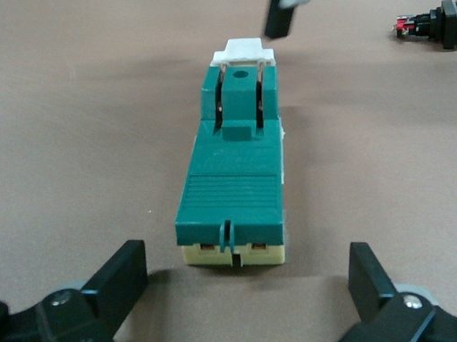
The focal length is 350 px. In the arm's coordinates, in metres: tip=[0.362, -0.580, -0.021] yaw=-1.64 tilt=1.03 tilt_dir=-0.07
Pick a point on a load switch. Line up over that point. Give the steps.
Load switch: at (233, 172)
Spot straight below the gripper: (246, 262)
Error right in the picture: about -0.005 m
Error up in the picture: about 0.019 m
Picture right, in the arm's axes = (cos(yaw), sin(yaw)) = (cos(-1.64), sin(-1.64)) = (-0.069, -0.998)
Picture up, in the arm's axes = (-sin(yaw), cos(yaw)) = (0.998, -0.069)
Move = error right * picture right + error up * picture up = -0.005 * (-0.069, -0.998) + 0.019 * (0.998, -0.069) = (0.019, 0.004) m
New position = tip + move = (0.362, -0.580) + (0.019, 0.004) = (0.381, -0.576) m
Distance to move = sqrt(0.019^2 + 0.004^2) = 0.019 m
Lined up before moving (within 0.02 m)? 0.019 < 0.02, so yes
